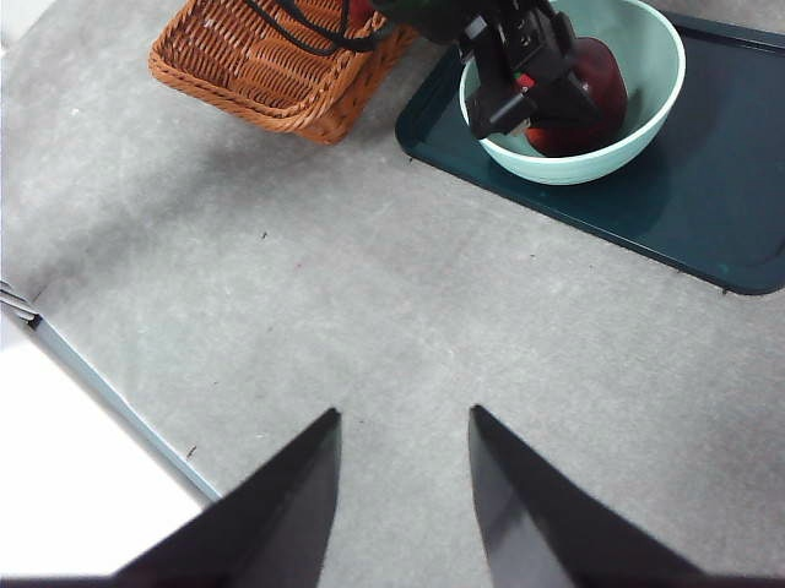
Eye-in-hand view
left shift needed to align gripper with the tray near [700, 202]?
No
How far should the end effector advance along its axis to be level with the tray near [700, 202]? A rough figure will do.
8 in
